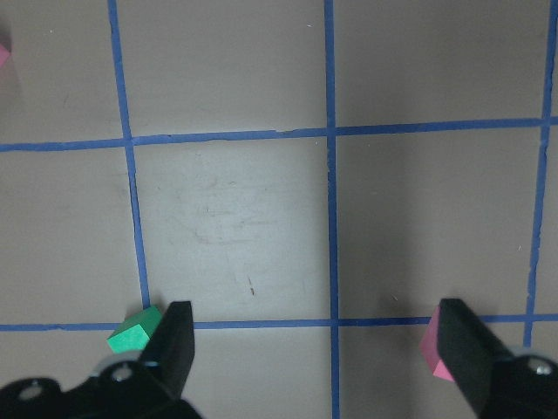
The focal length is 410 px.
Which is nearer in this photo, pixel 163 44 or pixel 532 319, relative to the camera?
pixel 163 44

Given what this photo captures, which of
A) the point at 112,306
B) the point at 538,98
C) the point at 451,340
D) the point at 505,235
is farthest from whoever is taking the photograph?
the point at 112,306

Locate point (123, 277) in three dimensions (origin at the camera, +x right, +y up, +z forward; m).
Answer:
(-0.208, -0.089, 0.522)

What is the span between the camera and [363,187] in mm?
482

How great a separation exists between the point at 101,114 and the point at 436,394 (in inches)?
21.56

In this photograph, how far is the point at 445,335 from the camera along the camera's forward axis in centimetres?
13.7

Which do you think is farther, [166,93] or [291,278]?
[291,278]

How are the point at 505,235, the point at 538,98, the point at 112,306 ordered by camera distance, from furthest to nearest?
the point at 112,306
the point at 505,235
the point at 538,98

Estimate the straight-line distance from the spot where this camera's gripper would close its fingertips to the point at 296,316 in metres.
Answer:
0.375

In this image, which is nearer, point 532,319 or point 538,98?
point 538,98

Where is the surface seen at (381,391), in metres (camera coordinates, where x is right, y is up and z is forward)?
(0.126, -0.242, 0.537)

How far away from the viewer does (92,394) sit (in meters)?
0.094

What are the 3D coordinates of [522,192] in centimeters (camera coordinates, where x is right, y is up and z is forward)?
(27.6, 1.8, 47.4)

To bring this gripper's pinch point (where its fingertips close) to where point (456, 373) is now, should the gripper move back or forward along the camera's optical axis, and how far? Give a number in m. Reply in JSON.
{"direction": "back", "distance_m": 0.031}

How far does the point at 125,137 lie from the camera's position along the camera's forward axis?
1.587ft

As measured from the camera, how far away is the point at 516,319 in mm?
507

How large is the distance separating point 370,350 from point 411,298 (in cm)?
8.7

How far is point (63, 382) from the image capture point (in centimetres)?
55.8

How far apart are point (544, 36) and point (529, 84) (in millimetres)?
51

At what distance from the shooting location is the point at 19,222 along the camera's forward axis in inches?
20.18

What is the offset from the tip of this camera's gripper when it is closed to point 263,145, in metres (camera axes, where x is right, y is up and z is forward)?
(-0.038, 0.112, 0.318)

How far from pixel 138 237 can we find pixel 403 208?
0.327 m

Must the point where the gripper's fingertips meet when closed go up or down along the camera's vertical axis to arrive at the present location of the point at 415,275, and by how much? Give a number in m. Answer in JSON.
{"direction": "down", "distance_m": 0.044}

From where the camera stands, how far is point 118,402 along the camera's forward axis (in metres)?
0.088

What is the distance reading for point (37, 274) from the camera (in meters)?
0.527

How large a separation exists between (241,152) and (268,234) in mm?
105

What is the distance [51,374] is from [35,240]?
0.190 m
